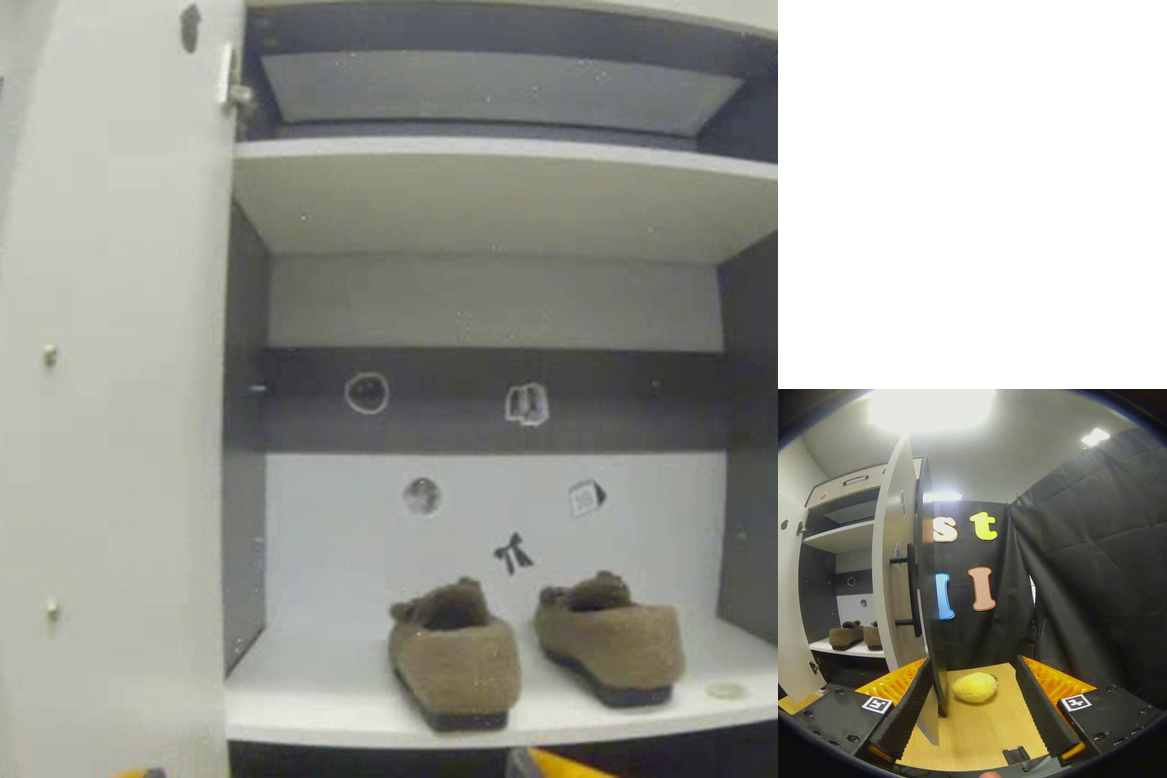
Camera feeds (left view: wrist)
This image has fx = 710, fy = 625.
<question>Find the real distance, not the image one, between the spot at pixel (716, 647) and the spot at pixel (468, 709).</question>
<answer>0.315 meters.</answer>
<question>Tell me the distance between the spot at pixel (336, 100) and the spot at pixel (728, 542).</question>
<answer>0.700 meters.</answer>
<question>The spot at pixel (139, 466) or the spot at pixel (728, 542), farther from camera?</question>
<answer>The spot at pixel (728, 542).</answer>
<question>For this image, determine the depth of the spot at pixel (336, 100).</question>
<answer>0.714 meters.</answer>
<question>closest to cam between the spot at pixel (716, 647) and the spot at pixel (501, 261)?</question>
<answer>The spot at pixel (716, 647).</answer>
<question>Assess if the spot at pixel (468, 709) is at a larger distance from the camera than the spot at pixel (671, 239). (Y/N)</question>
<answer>N.</answer>
